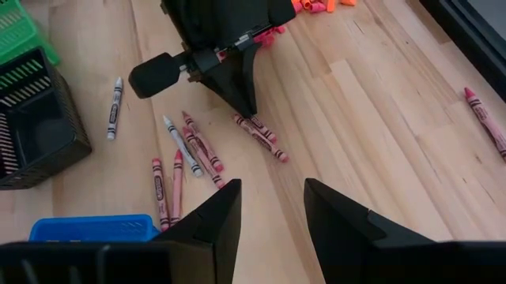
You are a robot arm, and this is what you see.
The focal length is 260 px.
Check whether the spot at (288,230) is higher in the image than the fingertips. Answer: no
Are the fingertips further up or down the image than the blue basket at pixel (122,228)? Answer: up
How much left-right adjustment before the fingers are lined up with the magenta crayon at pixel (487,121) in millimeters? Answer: 245 right
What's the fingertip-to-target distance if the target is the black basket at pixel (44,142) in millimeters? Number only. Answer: 352
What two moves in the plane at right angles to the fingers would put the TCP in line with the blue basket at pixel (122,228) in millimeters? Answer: 136 left / 109 down
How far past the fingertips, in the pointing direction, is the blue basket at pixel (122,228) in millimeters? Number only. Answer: 108
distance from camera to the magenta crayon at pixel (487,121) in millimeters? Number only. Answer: 275
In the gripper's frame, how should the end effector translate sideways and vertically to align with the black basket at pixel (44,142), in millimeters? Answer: 276 left / 57 down
